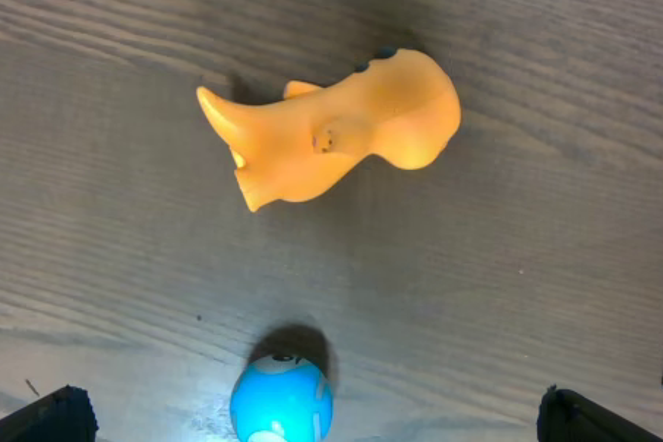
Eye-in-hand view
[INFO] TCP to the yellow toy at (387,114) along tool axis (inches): 8
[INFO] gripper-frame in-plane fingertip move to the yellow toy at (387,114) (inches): right: 2; up: 1
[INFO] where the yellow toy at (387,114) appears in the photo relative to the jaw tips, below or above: above
